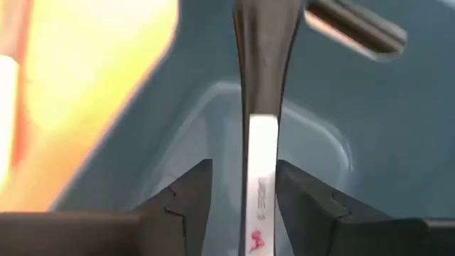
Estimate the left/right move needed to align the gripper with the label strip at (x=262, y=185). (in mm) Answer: right 5
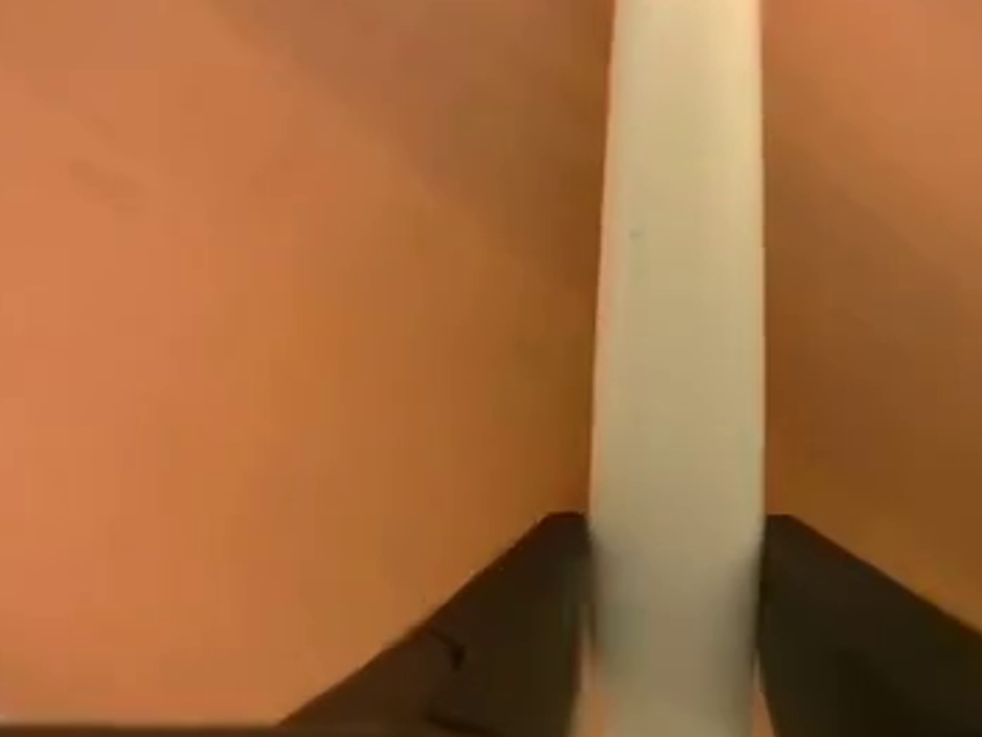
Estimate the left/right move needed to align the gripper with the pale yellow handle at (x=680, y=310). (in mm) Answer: left 2
